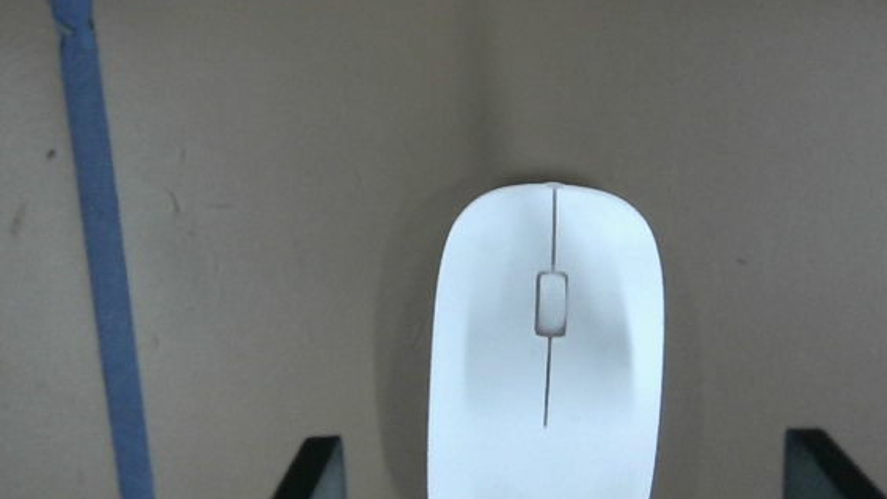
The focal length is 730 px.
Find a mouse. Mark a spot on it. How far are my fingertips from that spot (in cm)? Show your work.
Where the fingertips would meet: pixel (561, 454), depth ≈ 16.0 cm
Mouse: pixel (545, 363), depth ≈ 18.1 cm
Ahead = object depth - fingertip depth = 18.1 - 16.0 = 2.1 cm
Right of the fingertips ≈ -0.2 cm
Down from the fingertips ≈ -1.5 cm
Total distance = √(ahead² + right² + down²) = √(2.1² + (-0.2)² + (-1.5)²) = 2.6 cm
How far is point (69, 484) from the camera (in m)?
0.21
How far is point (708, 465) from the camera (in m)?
0.21
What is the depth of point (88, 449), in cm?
20.6
